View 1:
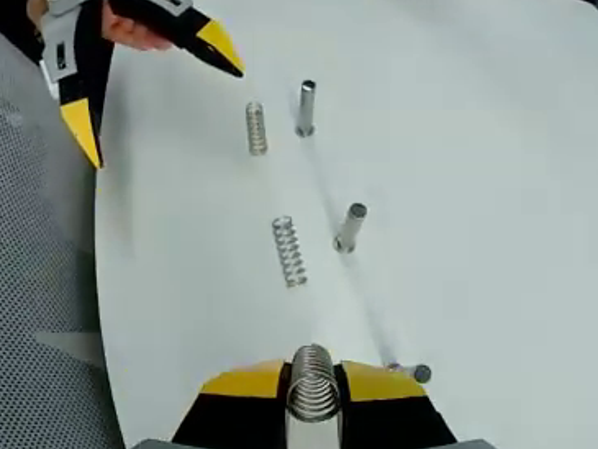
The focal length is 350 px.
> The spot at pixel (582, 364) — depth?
22.1 cm, roughly.
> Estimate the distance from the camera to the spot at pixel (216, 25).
22.2 cm from the camera.
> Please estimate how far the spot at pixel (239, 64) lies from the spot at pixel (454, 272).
My estimate is 23.2 cm.
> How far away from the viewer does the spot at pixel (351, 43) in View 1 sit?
About 39.8 cm.
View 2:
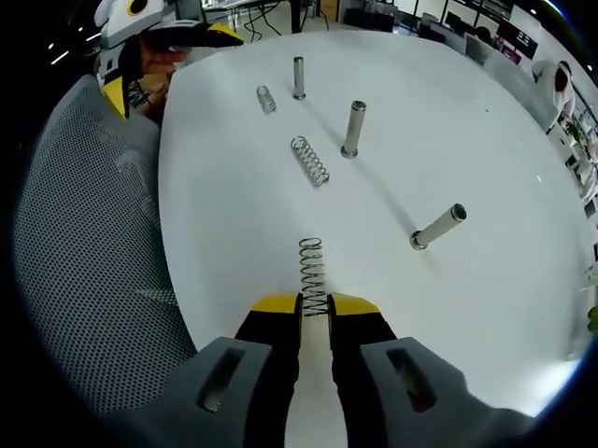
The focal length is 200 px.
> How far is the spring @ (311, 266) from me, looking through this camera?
The camera is 14.0 cm from the spring @ (311, 266).
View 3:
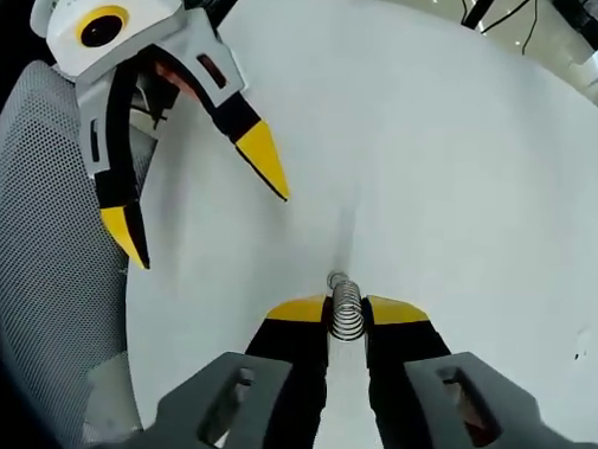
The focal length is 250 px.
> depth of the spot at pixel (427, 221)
20.1 cm, roughly.
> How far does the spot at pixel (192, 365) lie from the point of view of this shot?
Somewhere near 18.6 cm.
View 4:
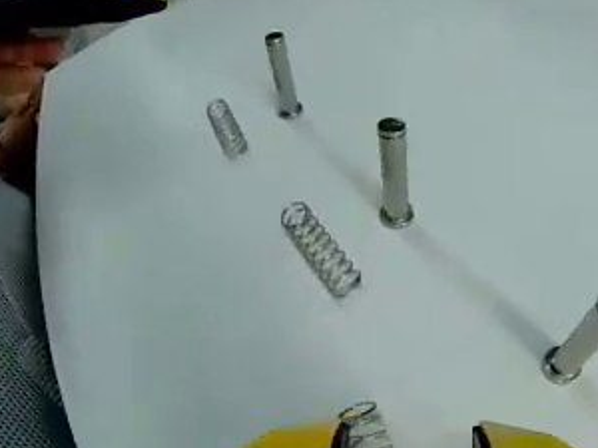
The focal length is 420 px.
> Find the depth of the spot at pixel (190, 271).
I'd estimate 21.7 cm.
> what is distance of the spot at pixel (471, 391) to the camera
14.5 cm or so.
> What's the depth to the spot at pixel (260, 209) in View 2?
16.2 cm, roughly.
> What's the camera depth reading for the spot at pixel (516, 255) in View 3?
19.0 cm.
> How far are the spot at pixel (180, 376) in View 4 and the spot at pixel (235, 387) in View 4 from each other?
roughly 2.8 cm
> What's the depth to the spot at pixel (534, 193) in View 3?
I'd estimate 19.6 cm.
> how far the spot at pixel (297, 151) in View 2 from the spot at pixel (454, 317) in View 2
roughly 21.5 cm
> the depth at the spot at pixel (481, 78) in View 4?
Close to 29.6 cm.
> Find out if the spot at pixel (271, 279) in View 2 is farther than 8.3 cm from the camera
yes
